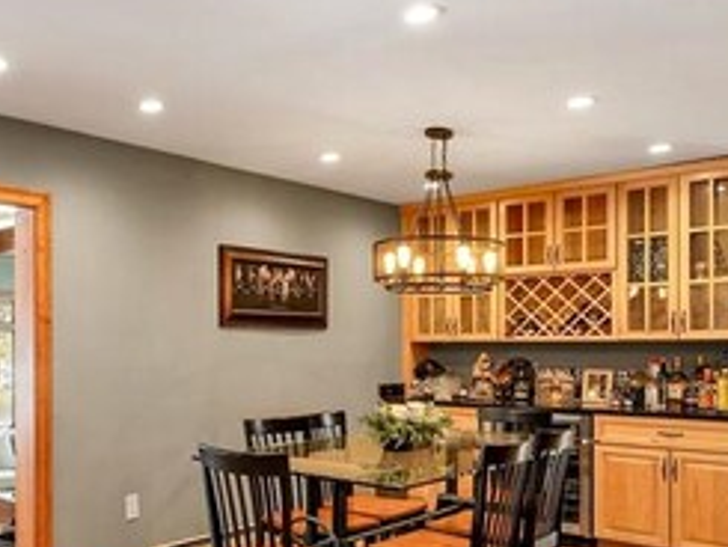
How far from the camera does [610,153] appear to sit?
5826 millimetres

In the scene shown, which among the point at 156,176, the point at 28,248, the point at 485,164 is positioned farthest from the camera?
the point at 485,164

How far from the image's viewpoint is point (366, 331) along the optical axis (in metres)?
6.98

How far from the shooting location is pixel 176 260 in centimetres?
515

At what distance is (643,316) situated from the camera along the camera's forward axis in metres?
6.36

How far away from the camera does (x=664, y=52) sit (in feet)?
12.8

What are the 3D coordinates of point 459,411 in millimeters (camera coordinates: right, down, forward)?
(647, 1070, 6758)

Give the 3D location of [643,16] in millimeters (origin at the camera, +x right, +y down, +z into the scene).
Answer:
(949, -927, 3483)

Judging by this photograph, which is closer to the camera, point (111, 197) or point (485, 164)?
point (111, 197)

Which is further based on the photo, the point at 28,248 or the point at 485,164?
the point at 485,164

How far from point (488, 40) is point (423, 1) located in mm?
534

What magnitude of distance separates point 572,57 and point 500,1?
0.78 meters

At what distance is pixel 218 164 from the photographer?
5.53 meters

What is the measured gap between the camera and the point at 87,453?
14.4 ft

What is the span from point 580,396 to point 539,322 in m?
0.62

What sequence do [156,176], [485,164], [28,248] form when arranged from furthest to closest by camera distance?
[485,164], [156,176], [28,248]

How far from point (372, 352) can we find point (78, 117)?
139 inches

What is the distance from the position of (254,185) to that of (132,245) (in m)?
1.29

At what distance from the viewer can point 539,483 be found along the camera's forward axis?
13.4ft

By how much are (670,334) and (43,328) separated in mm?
4134

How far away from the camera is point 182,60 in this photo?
353cm

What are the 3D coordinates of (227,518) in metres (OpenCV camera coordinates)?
(-0.56, 1.00, 3.33)
